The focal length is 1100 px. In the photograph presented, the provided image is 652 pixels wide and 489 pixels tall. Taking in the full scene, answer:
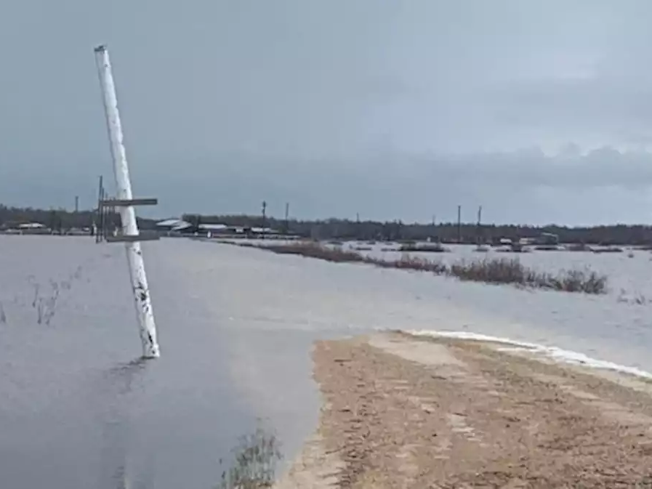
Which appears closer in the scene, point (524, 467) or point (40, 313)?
point (524, 467)

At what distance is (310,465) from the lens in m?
8.43

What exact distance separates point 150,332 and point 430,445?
21.8 ft

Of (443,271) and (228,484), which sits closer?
(228,484)

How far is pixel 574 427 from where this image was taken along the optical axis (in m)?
9.77

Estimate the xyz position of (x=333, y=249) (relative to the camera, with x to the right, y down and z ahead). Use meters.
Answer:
(0.58, 0.37, 79.54)

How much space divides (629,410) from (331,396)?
3160 mm

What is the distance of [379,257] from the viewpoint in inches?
2669

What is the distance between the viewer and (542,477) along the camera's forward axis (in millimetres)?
7709

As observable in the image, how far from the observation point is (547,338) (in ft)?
65.7

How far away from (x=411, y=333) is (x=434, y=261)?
39.6 meters

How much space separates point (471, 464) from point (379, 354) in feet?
25.6

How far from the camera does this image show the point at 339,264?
56046 millimetres

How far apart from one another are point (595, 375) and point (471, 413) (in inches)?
162

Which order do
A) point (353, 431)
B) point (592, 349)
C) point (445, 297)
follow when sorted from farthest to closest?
point (445, 297) > point (592, 349) > point (353, 431)

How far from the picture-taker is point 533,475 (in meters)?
7.75

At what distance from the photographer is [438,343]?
17.9 m

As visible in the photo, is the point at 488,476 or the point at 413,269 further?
the point at 413,269

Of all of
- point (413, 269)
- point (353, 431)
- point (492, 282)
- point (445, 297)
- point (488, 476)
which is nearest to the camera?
point (488, 476)

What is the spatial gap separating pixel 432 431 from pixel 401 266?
45228 mm

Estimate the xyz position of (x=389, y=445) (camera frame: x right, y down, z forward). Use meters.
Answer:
(0.52, 1.63, 8.95)

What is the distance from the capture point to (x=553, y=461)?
827cm

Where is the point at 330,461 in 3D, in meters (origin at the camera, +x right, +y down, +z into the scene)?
(0.03, 1.69, 8.57)
